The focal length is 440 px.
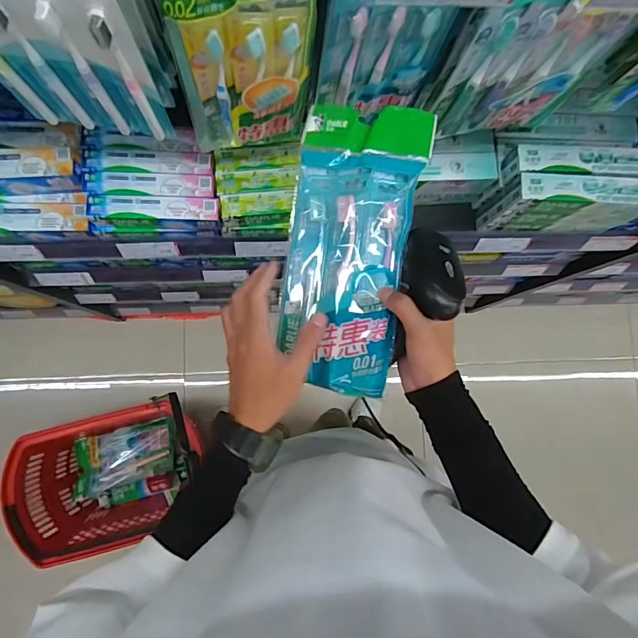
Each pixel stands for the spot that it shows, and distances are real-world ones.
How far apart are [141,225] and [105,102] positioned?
0.212 meters

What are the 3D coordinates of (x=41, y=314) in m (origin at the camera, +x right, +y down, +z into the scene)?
(-0.860, -0.013, 1.348)

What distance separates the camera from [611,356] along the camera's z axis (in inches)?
62.65

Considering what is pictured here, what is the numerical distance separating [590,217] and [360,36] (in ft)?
1.604

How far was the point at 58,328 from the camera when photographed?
1.452 m

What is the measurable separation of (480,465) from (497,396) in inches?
57.87

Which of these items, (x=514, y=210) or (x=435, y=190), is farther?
(x=435, y=190)

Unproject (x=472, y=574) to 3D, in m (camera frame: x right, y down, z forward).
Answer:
(0.105, 0.175, 0.297)

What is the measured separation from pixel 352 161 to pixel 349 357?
196 millimetres

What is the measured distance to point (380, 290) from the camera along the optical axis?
42.8cm

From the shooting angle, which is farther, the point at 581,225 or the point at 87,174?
the point at 581,225

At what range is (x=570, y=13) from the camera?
39.6cm

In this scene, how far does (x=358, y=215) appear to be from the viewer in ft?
1.404

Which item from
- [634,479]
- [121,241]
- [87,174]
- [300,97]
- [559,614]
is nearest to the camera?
[559,614]

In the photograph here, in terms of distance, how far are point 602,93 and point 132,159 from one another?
0.616 meters

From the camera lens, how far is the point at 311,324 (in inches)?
16.00

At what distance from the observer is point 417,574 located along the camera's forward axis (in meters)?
0.271

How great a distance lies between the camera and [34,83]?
17.34 inches

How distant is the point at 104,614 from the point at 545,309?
1.561m

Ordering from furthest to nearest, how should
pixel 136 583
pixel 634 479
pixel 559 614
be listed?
pixel 634 479 > pixel 136 583 > pixel 559 614

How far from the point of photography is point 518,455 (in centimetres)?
173.9

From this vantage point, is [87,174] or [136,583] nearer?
[136,583]

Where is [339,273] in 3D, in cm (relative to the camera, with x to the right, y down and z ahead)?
(2.0, -4.5, 43.2)
